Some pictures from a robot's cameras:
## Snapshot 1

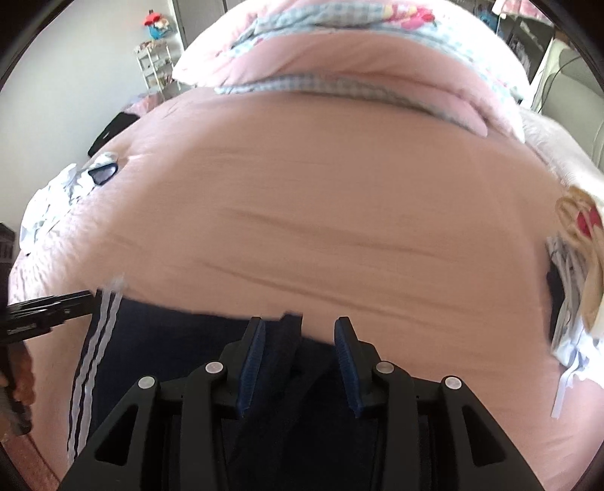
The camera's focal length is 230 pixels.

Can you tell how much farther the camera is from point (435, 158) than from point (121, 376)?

roughly 5.0 in

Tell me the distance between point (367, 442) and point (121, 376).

roughly 7.2 in

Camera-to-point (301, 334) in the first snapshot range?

roughly 5.9 in

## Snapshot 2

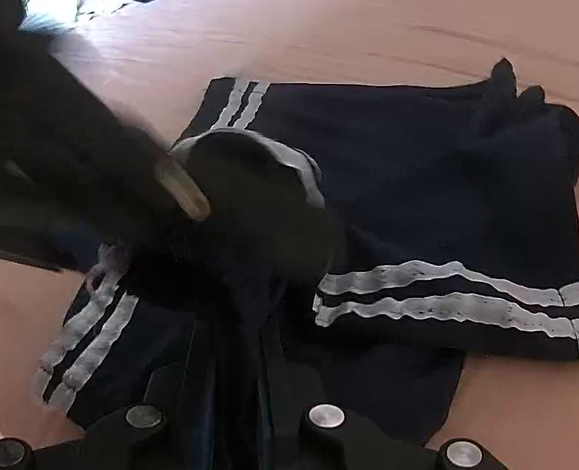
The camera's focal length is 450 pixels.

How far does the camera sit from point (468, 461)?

roughly 2.7 in

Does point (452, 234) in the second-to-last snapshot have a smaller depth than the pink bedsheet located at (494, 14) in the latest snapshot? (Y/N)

Y

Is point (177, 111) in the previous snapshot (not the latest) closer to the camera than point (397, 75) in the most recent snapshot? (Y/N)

N

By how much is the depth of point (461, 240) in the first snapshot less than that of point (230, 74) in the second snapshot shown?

6.1 in

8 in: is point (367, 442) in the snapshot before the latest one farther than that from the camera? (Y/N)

N

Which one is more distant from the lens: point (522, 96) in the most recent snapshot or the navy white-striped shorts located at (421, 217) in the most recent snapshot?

point (522, 96) in the most recent snapshot

